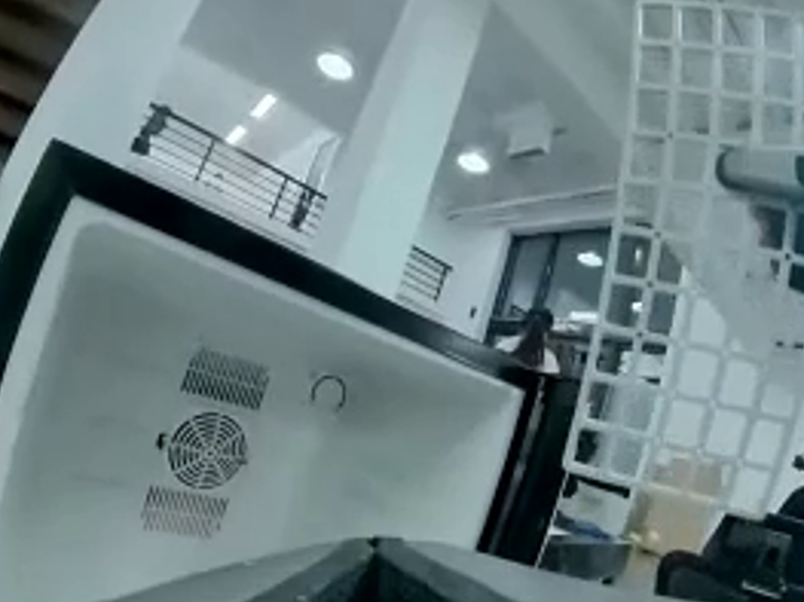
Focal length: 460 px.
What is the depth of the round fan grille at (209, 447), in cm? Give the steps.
Physical span ~ 8.5 cm
Edges: (179, 479), (235, 422)
Span in the image = sqrt((235 - 179)**2 + (479 - 422)**2) = 80 px
Distance = focal length * physical span / span in the image = 460 * 8.5 / 80 = 48.9 cm
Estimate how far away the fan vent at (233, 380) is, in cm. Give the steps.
Physical span ~ 8.3 cm
Edges: (189, 369), (263, 388)
Span in the image = sqrt((263 - 189)**2 + (388 - 369)**2) = 76 px
Distance = focal length * physical span / span in the image = 460 * 8.3 / 76 = 50.2 cm
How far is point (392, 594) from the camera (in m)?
0.096
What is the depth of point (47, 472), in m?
0.375
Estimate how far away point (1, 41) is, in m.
1.759
